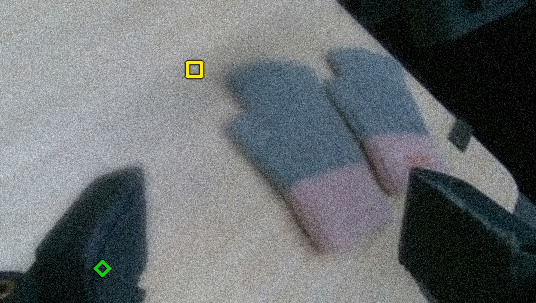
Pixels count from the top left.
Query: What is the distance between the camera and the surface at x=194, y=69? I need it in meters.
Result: 0.348 metres
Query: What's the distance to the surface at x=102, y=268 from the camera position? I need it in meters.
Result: 0.070 metres
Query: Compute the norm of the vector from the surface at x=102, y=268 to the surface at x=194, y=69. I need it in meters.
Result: 0.290 metres
